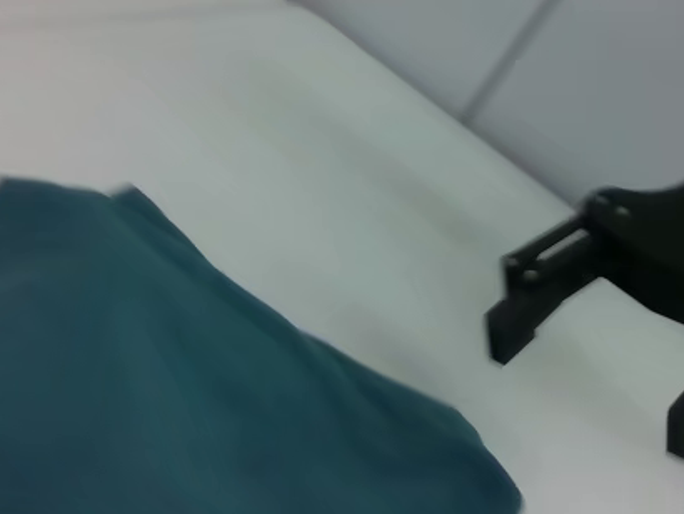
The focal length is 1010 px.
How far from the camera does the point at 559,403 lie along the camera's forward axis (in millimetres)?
549

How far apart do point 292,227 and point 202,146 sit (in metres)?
0.071

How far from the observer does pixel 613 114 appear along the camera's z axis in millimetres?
793

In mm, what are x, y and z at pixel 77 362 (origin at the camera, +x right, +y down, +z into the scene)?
(-98, 39, 378)

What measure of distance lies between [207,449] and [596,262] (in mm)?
156

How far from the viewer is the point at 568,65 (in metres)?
0.795

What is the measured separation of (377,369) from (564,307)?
0.702ft

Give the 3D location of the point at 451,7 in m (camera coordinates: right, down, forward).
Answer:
(0.088, -0.201, 0.818)

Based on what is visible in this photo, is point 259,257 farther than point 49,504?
Yes

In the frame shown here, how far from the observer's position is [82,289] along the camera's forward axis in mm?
411

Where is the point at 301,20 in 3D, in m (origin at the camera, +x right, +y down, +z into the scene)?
(-0.033, -0.191, 0.822)

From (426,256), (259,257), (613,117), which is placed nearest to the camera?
(259,257)

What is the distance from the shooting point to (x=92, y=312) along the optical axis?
40.4cm

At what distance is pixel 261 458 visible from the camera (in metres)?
0.389

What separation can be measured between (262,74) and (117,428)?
0.377 meters

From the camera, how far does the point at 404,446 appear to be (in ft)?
1.435

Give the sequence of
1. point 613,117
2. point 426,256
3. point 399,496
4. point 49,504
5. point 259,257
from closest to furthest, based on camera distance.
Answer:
point 49,504, point 399,496, point 259,257, point 426,256, point 613,117

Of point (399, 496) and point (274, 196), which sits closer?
point (399, 496)

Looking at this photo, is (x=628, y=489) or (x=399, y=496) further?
(x=628, y=489)

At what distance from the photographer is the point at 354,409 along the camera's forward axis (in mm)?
440

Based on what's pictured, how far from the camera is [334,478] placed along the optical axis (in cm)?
40.3

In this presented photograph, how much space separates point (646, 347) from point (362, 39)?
35.6 cm

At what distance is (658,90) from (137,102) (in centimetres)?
41.3
